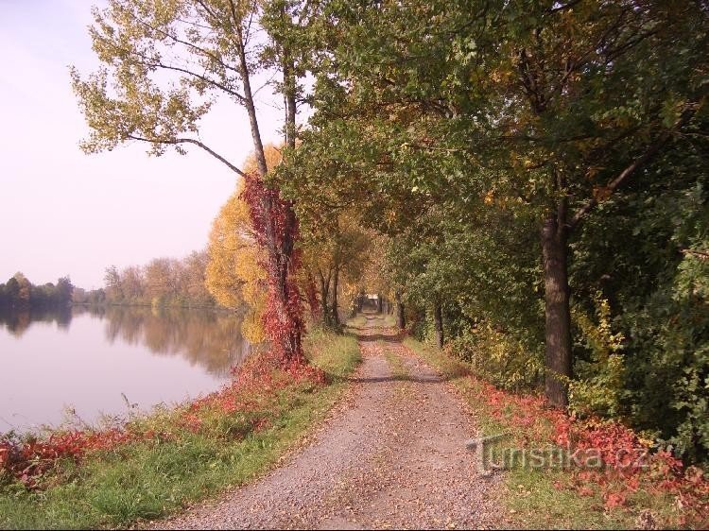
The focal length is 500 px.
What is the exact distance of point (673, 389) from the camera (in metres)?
7.50

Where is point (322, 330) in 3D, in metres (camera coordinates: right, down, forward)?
(-1.79, 3.67, 28.39)

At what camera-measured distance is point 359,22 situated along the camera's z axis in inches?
340

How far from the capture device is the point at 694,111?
6.87 metres

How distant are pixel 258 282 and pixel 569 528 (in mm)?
11572

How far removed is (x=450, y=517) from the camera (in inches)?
203

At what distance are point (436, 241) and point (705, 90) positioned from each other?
32.9 feet

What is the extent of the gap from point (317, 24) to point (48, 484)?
9.28m

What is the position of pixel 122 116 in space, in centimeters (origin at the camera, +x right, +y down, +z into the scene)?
(-581, -373, 1254)

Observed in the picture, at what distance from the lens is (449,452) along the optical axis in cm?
741

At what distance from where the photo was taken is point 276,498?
18.7 feet

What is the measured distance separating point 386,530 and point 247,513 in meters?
1.51

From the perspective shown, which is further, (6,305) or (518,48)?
(6,305)

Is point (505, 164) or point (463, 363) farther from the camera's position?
point (463, 363)

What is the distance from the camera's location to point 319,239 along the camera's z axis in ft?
43.2

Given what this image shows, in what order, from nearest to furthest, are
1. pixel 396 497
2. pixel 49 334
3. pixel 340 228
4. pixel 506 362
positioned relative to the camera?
pixel 396 497
pixel 506 362
pixel 340 228
pixel 49 334

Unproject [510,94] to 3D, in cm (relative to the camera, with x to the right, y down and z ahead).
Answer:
(298, -325, 954)

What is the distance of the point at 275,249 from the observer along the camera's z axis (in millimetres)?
13578

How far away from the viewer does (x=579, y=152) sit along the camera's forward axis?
8.02 m

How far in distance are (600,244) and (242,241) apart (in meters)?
20.5

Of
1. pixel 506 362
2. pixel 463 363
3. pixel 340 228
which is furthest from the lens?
pixel 340 228

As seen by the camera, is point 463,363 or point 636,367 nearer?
point 636,367

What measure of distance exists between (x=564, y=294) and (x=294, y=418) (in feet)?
18.3
